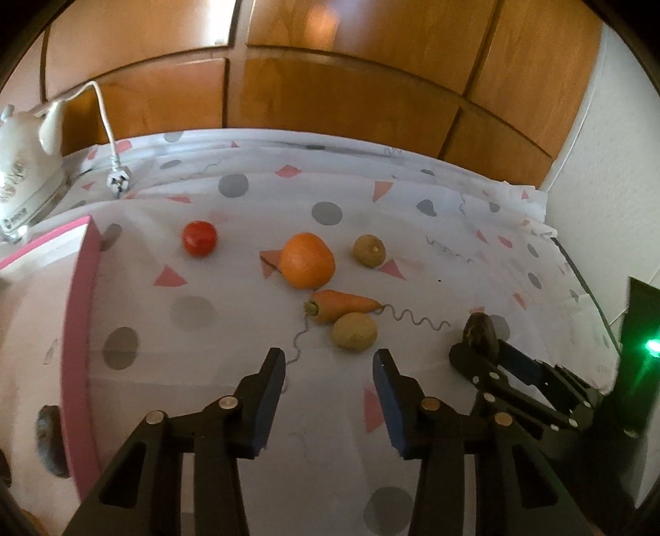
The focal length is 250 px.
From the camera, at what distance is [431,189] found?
0.950 feet

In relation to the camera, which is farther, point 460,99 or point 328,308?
point 460,99

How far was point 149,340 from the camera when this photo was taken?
0.13 metres

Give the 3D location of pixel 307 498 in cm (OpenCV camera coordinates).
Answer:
(-1.0, 10.6, 9.4)

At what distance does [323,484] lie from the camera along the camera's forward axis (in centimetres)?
10.2

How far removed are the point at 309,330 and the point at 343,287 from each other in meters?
0.05

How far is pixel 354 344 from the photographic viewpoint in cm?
14.9

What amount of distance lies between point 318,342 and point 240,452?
0.10 m

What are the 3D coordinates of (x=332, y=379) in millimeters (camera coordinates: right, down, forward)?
(3, 55, 143)

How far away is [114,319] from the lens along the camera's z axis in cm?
12.5

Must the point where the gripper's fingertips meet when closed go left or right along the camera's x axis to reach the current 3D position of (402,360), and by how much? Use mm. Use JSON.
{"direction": "right", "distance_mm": 51}

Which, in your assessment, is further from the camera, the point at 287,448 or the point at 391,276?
the point at 391,276

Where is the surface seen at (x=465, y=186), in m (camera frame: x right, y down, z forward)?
(0.253, -0.185, 0.391)

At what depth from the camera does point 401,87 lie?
29.5cm

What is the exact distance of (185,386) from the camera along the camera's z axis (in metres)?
0.12

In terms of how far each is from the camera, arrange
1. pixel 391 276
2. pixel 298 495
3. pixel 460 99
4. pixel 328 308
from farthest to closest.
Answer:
pixel 460 99 → pixel 391 276 → pixel 328 308 → pixel 298 495

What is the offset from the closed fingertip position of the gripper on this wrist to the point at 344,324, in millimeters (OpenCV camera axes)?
(10, -12, 20)

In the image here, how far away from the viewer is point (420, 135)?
0.37 m

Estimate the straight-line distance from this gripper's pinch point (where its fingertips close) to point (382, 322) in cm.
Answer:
6.4

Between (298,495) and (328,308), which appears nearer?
(298,495)

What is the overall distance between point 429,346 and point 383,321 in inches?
1.56

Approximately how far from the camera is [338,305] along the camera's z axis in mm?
161

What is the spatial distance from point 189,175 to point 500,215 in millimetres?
445

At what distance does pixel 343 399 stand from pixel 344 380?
13mm

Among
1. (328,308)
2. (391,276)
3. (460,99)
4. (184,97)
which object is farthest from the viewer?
(460,99)

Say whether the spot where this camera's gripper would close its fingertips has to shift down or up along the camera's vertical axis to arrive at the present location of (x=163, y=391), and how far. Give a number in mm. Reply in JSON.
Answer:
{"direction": "down", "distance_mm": 23}

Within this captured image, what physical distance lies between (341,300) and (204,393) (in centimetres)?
10.1
